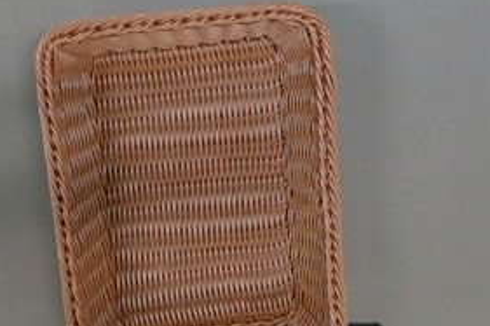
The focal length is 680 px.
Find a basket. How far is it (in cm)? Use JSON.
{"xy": [187, 122], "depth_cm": 62.2}
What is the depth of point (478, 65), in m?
0.608
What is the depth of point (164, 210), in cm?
63.7
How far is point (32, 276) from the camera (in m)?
0.654
